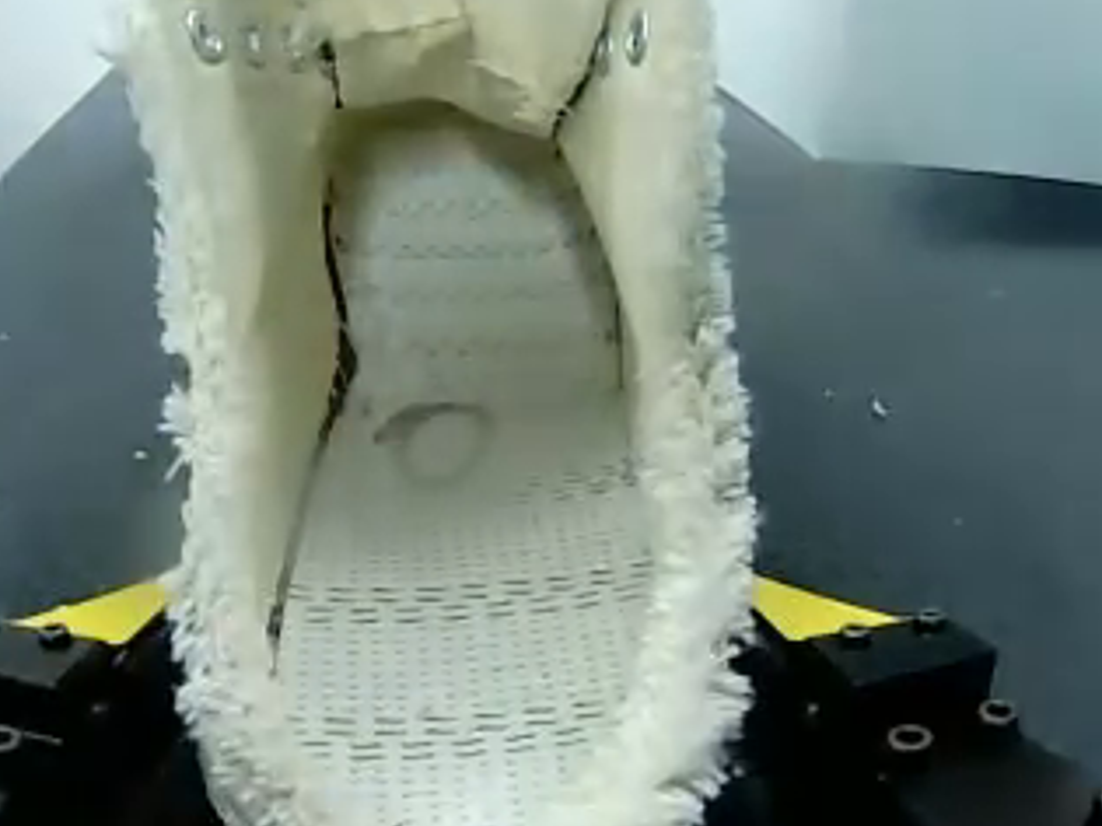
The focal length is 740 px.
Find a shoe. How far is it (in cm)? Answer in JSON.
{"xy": [460, 372], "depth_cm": 16.6}
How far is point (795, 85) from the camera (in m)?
0.325
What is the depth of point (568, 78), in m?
0.151
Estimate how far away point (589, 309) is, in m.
0.179
